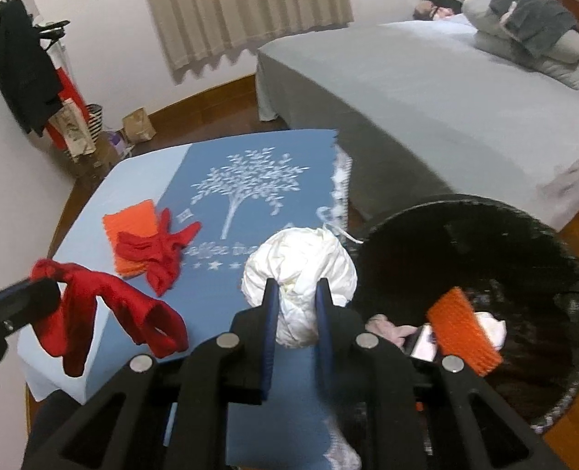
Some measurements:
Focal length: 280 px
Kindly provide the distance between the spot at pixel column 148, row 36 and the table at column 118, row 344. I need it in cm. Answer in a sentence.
The distance separating the spot at pixel column 148, row 36 and the table at column 118, row 344 is roughly 221.6 cm.
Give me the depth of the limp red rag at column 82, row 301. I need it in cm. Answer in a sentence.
The limp red rag at column 82, row 301 sits 12.0 cm from the camera.
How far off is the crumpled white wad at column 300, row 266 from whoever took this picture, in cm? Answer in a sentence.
Looking through the camera, the crumpled white wad at column 300, row 266 is about 12.3 cm away.
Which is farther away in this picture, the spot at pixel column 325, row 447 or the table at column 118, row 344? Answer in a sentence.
Seen from the camera, of the spot at pixel column 325, row 447 and the table at column 118, row 344 the further one is the table at column 118, row 344.
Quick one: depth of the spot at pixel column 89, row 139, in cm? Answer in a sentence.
From the look of it, the spot at pixel column 89, row 139 is 127.4 cm from the camera.
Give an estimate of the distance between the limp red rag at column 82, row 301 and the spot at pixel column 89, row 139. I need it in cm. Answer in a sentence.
The limp red rag at column 82, row 301 and the spot at pixel column 89, row 139 are 167.6 cm apart.
